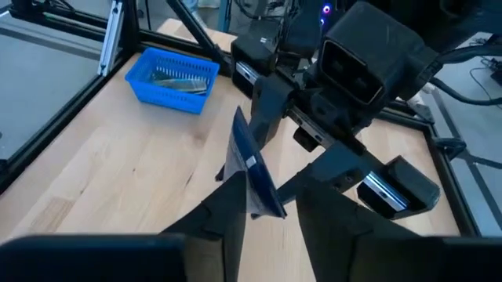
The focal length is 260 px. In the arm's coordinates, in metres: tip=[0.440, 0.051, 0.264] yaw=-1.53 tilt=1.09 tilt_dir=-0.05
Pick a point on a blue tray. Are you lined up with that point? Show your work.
Blue tray: at (145, 86)
Where the gripper would land if it went straight down: (267, 197)
Gap right in the image: about -0.166 m
Gap up in the image: about 0.317 m
Image right, in the arm's axes = (cos(yaw), sin(yaw)) = (cos(-1.53), sin(-1.53)) = (0.041, -0.999)
Image up, in the arm's axes = (-sin(yaw), cos(yaw)) = (0.999, 0.041)
Move = gap right * image right + gap up * image up = -0.166 * (0.041, -0.999) + 0.317 * (0.999, 0.041) = (0.310, 0.179) m
Goal = tip + move = (0.440, 0.051) + (0.310, 0.179) = (0.750, 0.230) m
Distance to move = sqrt(0.310^2 + 0.179^2) = 0.358 m
Lined up (within 0.02 m)? 0.358 >= 0.02, so no
